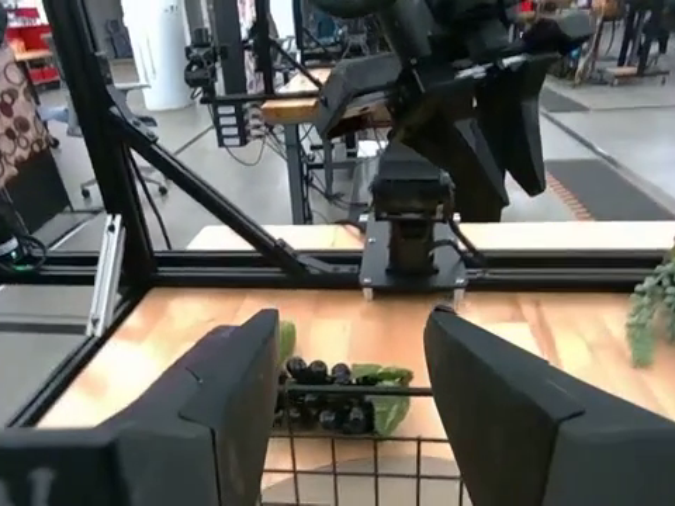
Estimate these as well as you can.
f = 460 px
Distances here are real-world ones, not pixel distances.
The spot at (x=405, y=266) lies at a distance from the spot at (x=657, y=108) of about 520 centimetres.
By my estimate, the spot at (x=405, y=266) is 56 centimetres from the camera.
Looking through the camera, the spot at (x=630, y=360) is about 45 centimetres away.
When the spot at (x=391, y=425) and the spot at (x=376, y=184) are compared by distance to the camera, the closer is the spot at (x=391, y=425).
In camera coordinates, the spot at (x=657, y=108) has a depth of 453 centimetres.
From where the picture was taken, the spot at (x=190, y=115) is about 454 centimetres away.
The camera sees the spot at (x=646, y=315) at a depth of 48 centimetres.
